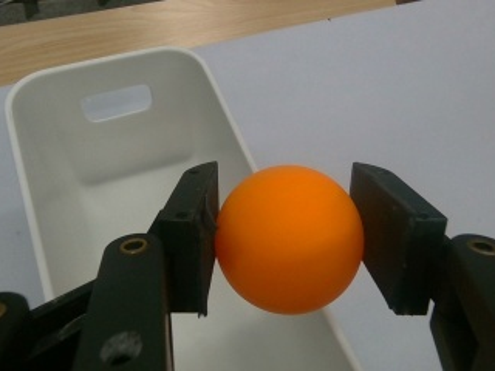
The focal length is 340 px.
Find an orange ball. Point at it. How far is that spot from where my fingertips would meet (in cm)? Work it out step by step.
Where the fingertips would meet: at (280, 191), depth ≈ 11.2 cm
Orange ball: at (279, 272), depth ≈ 8.5 cm
Forward = object depth - fingertip depth = 8.5 - 11.2 = -2.7 cm
Right of the fingertips ≈ -0.3 cm
Down from the fingertips ≈ 2.0 cm
Straight-line distance = √(forward² + right² + down²) = √((-2.7)² + (-0.3)² + 2.0²) = 3.4 cm
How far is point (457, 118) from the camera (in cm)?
32.1
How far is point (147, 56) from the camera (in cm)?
18.3
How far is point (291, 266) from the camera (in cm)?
8.5
